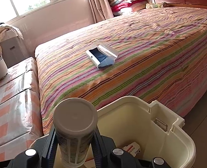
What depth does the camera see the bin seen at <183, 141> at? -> 15.5 cm.
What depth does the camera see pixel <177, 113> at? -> 53.9 cm.
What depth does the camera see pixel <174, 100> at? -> 49.1 cm.
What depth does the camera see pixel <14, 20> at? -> 204.1 cm.
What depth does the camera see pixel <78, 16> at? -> 264.5 cm.
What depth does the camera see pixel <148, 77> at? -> 39.2 cm.
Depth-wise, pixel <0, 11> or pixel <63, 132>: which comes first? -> Pixel <63, 132>.
